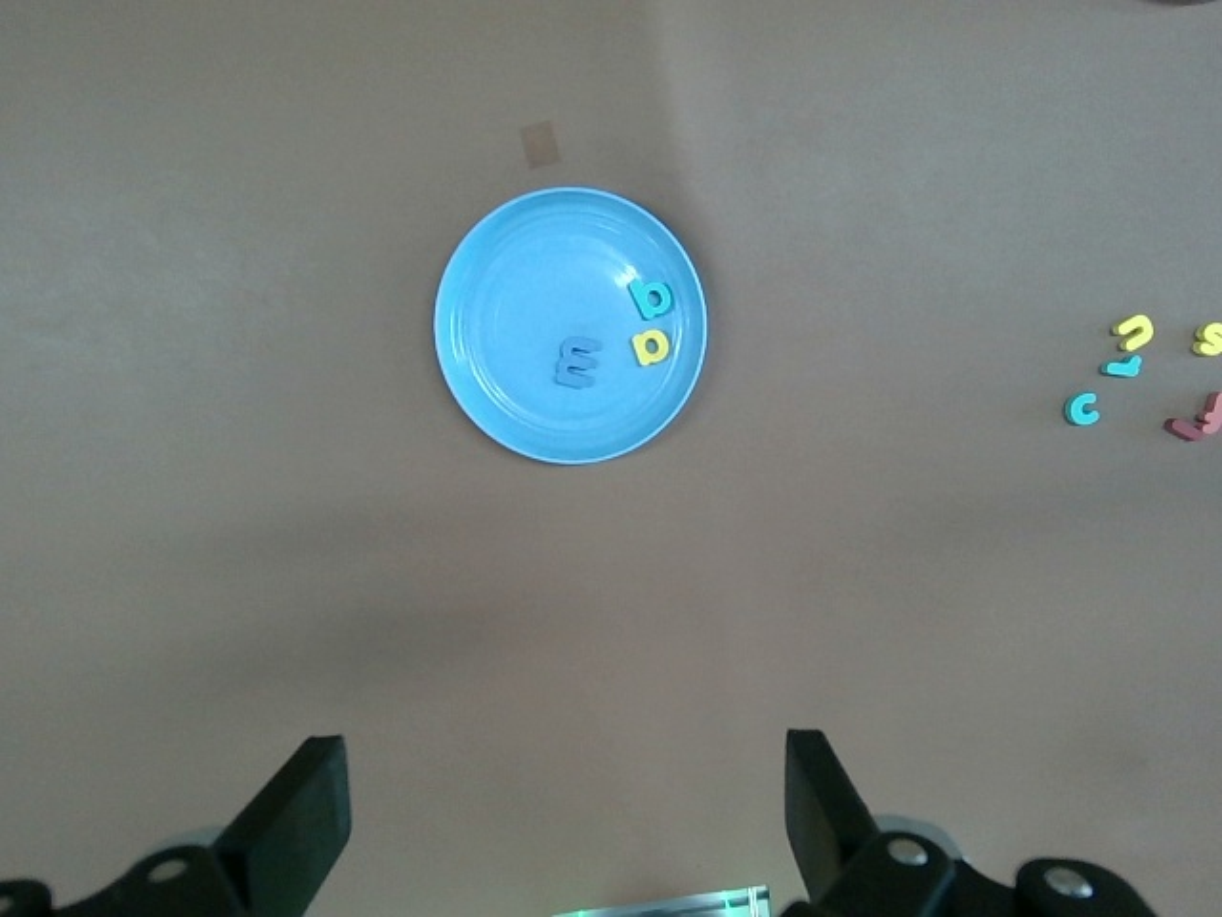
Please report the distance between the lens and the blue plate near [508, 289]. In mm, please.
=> Roughly 547 millimetres from the viewpoint.
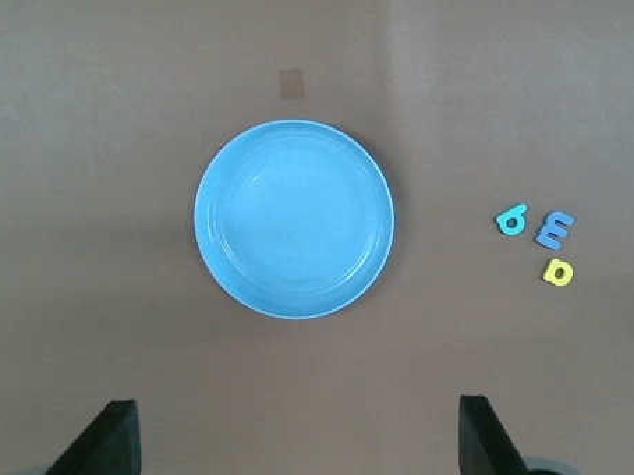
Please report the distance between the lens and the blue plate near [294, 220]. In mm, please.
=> Roughly 549 millimetres from the viewpoint.
